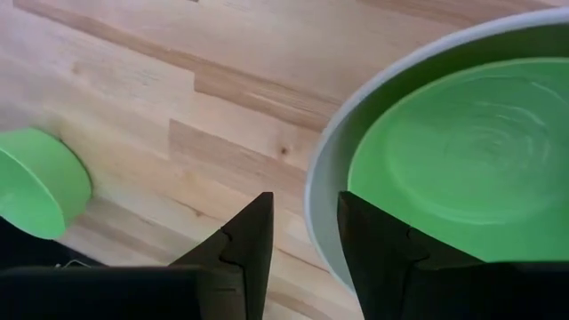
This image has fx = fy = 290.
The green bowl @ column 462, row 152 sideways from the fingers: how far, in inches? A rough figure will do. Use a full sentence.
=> Laterally, the green bowl @ column 462, row 152 lies away from the gripper tips by 4 in right.
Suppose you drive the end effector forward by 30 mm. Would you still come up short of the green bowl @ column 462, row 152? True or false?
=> True
